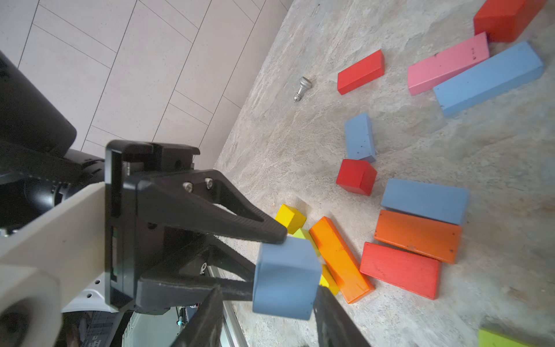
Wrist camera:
- Judging sizes from this photo as if everything were the same distance away, would you underestimate or overestimate the size of the blue cube seen at x=288, y=272 relative to the pink brick seen at x=444, y=65?
- Overestimate.
- Would cropping away the right half of this picture keep the pink brick seen at x=444, y=65 in view?
- No.
- With y growing downward, would a filter keeping objects whose y is greater than the y of the pink brick seen at x=444, y=65 keep the blue cube seen at x=288, y=272?
- Yes.
- If the robot finishes with the blue block seen at x=478, y=80 and moves on to the blue cube seen at x=288, y=272, is its sideways motion in the image to the right or left?
- Left.
- Starting at the middle of the photo, does the path to the pink brick seen at x=444, y=65 head away from or towards the right border?
- Towards.
- For a person facing the camera, which one is on their left, the red cube seen at x=357, y=172 or the blue block seen at x=478, y=80?
- The blue block.
